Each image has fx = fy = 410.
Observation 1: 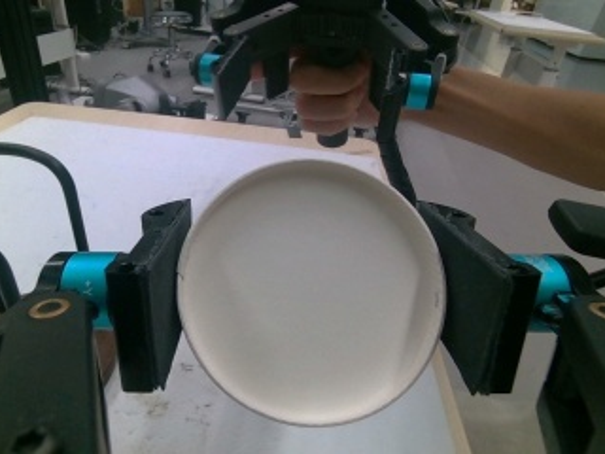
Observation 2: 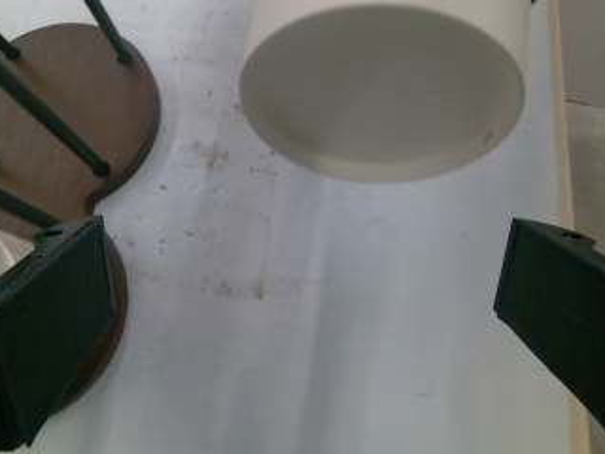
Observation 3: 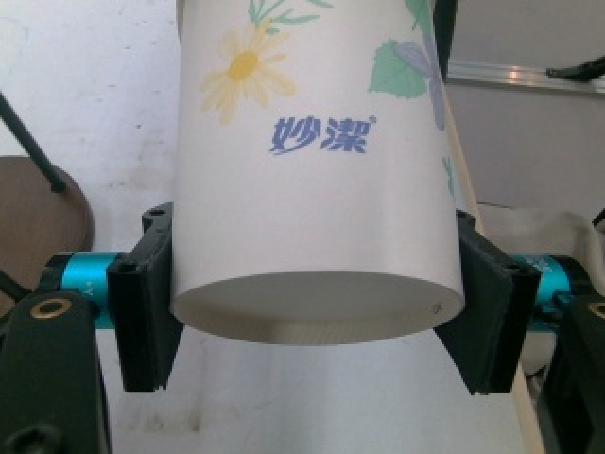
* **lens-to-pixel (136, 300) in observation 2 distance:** 192 millimetres
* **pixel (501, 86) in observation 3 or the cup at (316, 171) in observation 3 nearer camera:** the cup at (316, 171) in observation 3
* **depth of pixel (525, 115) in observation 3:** 1120 millimetres
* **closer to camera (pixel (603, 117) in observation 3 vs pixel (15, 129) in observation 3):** pixel (15, 129) in observation 3
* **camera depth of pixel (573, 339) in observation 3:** 67 millimetres
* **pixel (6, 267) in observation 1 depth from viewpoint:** 153 millimetres
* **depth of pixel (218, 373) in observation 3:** 184 millimetres
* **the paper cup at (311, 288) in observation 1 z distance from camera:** 80 millimetres
